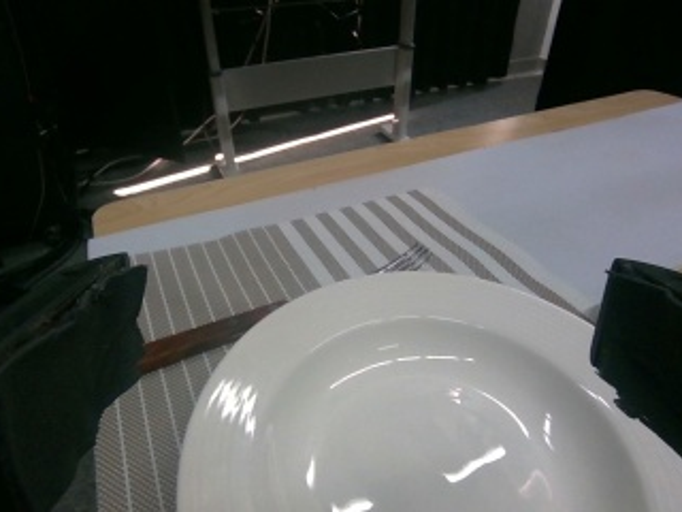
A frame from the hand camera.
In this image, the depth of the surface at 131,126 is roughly 1595 mm.
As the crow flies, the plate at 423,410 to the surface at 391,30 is 2112 mm.
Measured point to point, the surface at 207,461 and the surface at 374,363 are 97 mm apart.
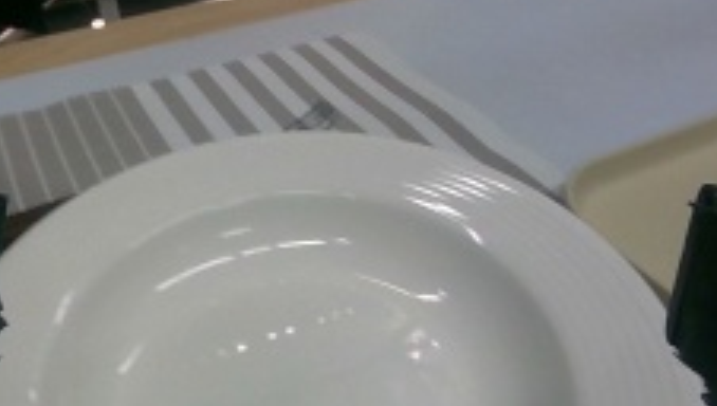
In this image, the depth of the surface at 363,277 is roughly 254 mm.
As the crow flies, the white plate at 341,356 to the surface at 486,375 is 46 mm.
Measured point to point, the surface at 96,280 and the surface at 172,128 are 136 mm apart.
